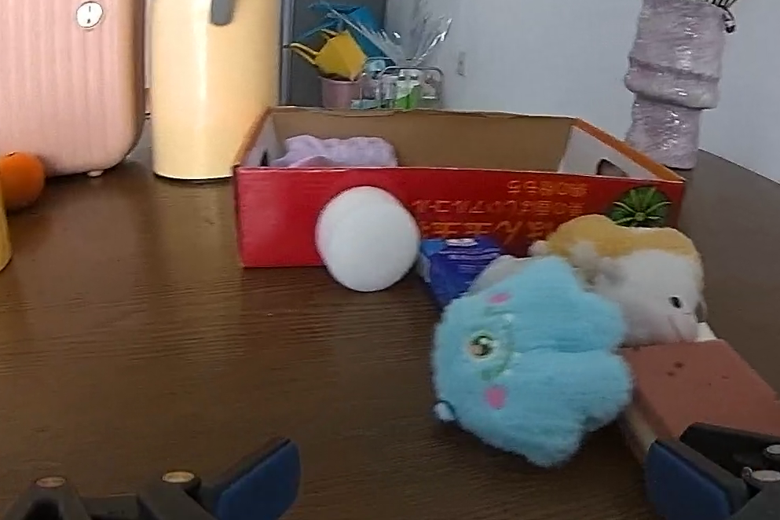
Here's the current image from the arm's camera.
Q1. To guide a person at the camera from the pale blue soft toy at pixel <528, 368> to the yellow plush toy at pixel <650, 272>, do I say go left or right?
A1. right

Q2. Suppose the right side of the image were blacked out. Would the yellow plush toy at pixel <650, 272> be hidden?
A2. yes

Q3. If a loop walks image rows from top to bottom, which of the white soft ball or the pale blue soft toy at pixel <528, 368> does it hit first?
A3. the white soft ball

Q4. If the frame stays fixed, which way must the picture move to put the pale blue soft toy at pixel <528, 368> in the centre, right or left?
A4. left

